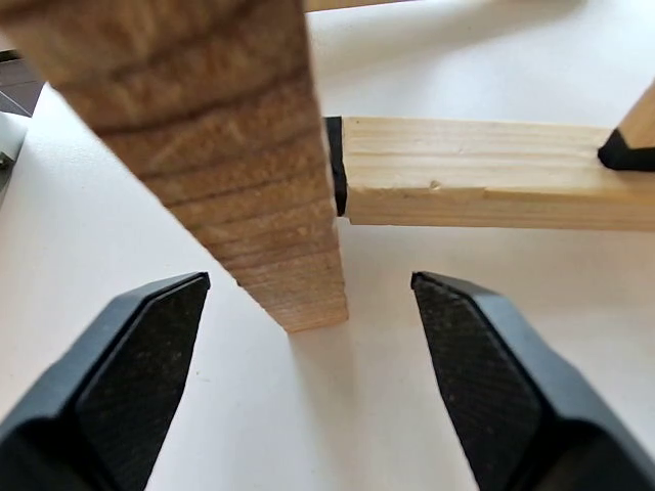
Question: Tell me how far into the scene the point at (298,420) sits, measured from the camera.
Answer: 10.7 centimeters.

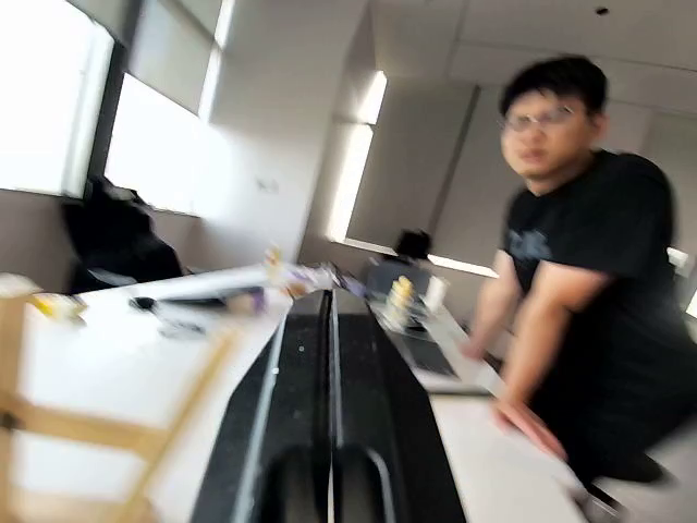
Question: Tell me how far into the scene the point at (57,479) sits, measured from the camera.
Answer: 35.8 centimeters.

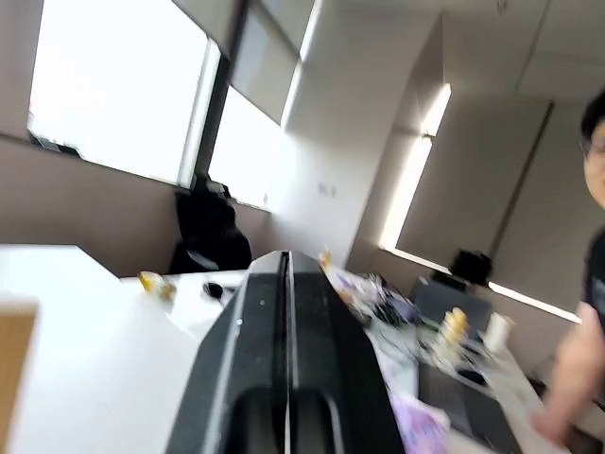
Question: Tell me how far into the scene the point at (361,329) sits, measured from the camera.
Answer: 7.0 centimeters.

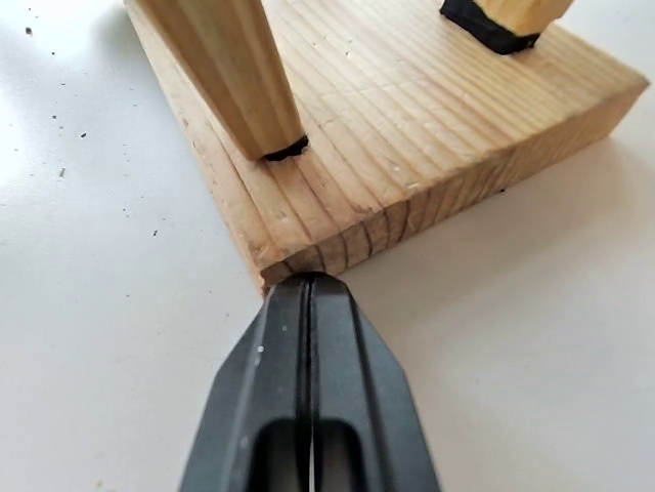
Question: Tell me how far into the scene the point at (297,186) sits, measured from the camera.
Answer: 9.8 centimeters.

